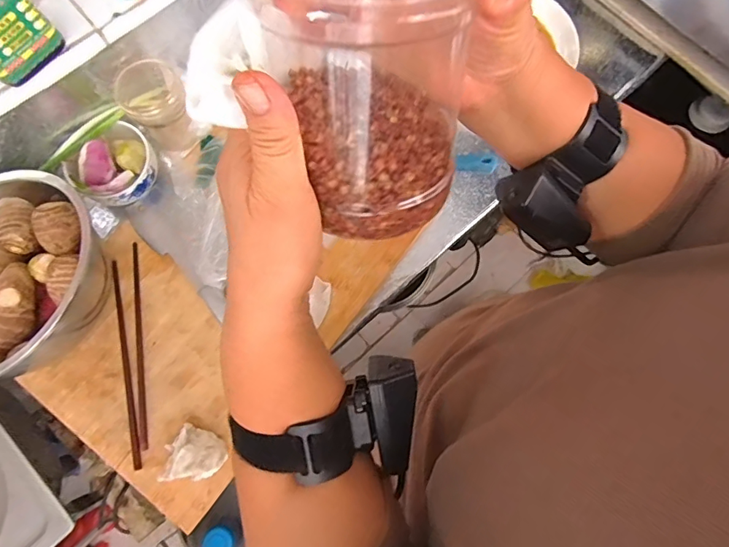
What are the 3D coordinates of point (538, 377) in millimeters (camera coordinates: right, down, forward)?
(111, 66, 299)

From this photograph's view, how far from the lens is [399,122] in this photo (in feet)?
0.838

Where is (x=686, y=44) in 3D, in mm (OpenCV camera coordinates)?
(449, -319, 654)

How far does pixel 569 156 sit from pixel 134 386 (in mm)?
513

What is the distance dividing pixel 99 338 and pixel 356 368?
827 mm

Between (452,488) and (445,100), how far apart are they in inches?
9.18

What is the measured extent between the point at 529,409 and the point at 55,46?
0.568 metres

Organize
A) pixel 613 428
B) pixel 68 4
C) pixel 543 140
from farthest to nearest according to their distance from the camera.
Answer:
pixel 68 4, pixel 543 140, pixel 613 428

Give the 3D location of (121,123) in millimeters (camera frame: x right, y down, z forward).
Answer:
(-307, -190, 593)

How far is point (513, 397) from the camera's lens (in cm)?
30.3

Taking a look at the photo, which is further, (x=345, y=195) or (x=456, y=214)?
(x=456, y=214)

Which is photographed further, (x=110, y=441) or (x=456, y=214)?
(x=456, y=214)

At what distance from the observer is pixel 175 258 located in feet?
1.894

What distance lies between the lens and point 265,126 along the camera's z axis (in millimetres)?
199

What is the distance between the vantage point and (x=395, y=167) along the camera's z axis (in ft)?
0.762

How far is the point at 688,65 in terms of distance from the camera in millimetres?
676

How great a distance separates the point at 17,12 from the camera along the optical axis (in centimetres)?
43.6

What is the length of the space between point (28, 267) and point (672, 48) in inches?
35.00

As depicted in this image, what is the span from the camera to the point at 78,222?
20.07 inches

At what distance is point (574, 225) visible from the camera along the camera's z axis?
31.7 cm

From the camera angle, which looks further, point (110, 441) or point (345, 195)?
point (110, 441)

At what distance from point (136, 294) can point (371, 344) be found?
838 mm

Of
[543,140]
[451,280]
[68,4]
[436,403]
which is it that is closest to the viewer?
[543,140]
